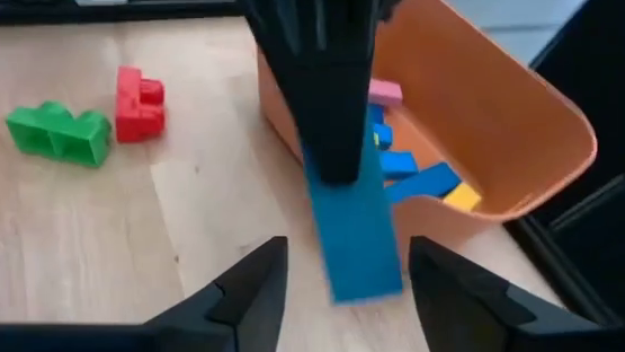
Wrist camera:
- the spot at pixel <452, 84> observed depth: 14.5 inches
- the spot at pixel <50, 252> observed depth: 10.0 inches
- the spot at pixel <595, 79> observed depth: 43.8 inches
